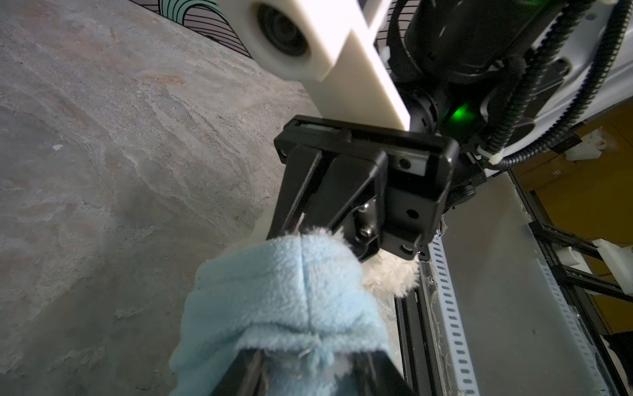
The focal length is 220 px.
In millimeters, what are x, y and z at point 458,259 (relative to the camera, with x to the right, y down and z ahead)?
(283, 102, 429)

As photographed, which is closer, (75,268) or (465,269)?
(75,268)

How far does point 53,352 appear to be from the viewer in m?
0.180

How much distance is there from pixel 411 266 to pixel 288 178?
10.7 cm

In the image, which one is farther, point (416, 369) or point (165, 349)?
point (416, 369)

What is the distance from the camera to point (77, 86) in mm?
289

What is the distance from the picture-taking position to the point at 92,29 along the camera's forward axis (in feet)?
1.113

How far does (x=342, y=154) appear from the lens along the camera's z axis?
0.110 metres

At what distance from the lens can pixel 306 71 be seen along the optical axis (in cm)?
7.5

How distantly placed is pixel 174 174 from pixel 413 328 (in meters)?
0.388

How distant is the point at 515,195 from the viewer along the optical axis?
0.672 meters

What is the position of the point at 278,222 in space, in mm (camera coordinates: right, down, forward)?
(-16, 9, 109)

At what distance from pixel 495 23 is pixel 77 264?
0.357 m

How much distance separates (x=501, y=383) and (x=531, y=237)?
1.401ft

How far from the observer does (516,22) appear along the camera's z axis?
0.110 meters

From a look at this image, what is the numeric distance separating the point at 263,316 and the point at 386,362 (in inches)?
1.62

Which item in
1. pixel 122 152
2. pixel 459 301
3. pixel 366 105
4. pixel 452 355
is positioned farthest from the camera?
pixel 459 301

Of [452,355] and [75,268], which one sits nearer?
[75,268]

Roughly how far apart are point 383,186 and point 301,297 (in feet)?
0.212

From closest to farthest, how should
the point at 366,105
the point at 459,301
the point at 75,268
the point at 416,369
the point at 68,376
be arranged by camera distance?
the point at 366,105 → the point at 68,376 → the point at 75,268 → the point at 416,369 → the point at 459,301

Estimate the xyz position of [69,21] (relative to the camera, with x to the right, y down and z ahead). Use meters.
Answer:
(-0.359, -0.253, 0.330)

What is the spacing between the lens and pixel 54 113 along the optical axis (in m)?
0.264

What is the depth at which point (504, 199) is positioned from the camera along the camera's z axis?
628mm
